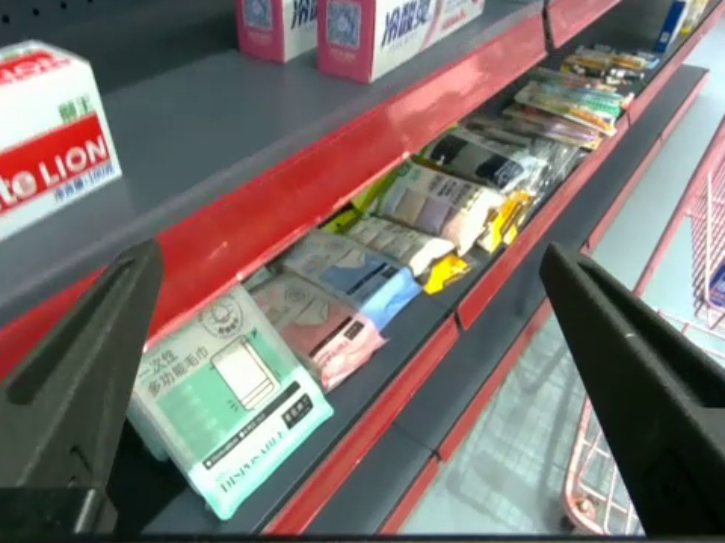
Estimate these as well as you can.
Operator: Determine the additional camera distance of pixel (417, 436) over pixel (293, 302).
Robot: About 13in.
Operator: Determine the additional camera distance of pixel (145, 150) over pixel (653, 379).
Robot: About 6in.
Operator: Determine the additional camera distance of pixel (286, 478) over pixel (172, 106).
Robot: About 10in.
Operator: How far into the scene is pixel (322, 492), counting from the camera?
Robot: About 23in.
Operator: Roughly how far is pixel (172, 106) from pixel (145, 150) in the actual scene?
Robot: About 2in.
